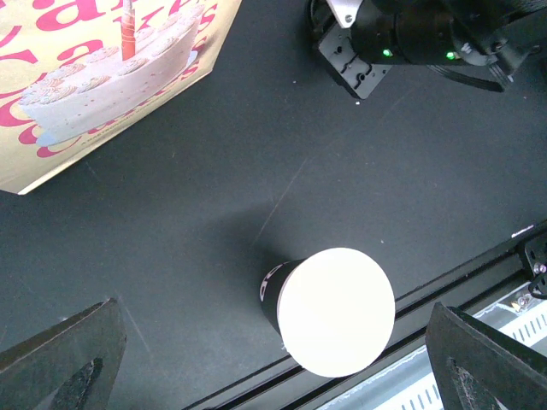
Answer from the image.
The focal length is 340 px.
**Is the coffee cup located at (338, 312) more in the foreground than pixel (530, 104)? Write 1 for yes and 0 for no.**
1

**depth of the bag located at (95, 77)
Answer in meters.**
0.166 m.

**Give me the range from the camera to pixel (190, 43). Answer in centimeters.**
21.3 cm.

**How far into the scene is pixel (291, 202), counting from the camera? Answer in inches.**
13.8 in.

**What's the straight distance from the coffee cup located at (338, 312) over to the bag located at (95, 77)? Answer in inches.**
8.0 in.

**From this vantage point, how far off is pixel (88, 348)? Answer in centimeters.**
7.8 cm.

